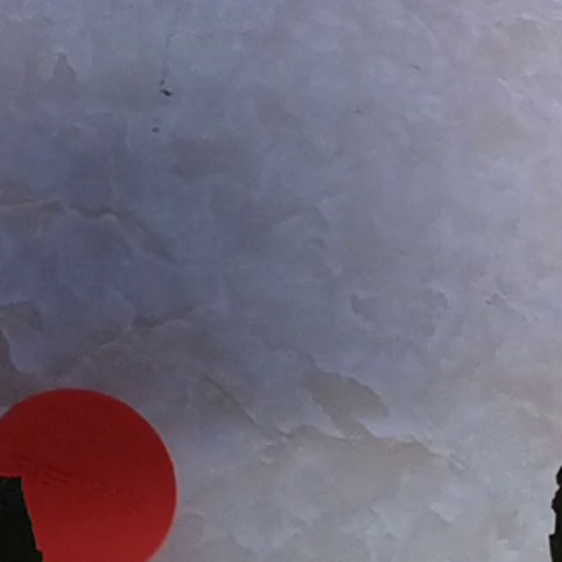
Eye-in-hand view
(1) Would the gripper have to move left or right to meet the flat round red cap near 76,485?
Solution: left
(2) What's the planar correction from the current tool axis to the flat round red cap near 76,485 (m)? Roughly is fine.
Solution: left 0.05 m and down 0.03 m
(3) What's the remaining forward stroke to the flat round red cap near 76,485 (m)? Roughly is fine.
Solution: about 0.03 m
